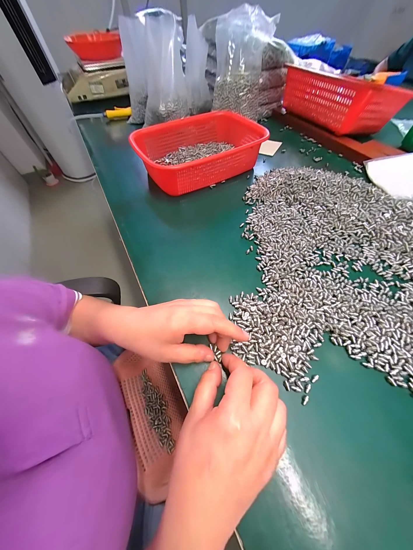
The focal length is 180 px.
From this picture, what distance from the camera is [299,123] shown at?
0.565 m

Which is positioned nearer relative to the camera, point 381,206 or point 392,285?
point 392,285

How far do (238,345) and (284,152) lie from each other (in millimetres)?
536

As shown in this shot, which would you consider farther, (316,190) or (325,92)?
(325,92)

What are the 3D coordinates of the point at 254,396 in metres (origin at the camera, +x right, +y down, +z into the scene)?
(0.043, 0.111, 0.168)

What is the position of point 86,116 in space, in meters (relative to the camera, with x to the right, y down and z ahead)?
(-0.466, -0.615, 0.711)

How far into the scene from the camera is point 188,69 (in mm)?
603

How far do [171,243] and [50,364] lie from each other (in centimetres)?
24.2

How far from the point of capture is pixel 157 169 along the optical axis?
0.348m

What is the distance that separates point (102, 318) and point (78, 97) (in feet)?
3.417

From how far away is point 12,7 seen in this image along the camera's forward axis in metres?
1.424

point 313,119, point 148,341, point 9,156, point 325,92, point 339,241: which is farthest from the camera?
point 9,156

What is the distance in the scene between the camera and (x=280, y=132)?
0.584 metres

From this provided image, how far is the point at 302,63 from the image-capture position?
557mm

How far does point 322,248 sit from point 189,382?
11.48 inches

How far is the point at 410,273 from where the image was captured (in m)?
0.277

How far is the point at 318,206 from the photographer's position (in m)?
0.361

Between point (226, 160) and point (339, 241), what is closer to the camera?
point (339, 241)

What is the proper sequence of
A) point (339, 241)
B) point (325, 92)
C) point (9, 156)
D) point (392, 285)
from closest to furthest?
point (392, 285) < point (339, 241) < point (325, 92) < point (9, 156)

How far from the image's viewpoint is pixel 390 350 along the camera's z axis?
220 mm

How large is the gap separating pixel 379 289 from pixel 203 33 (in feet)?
2.934

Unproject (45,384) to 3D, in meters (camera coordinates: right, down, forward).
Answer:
(-0.163, 0.111, 0.186)

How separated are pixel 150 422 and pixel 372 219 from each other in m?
0.560
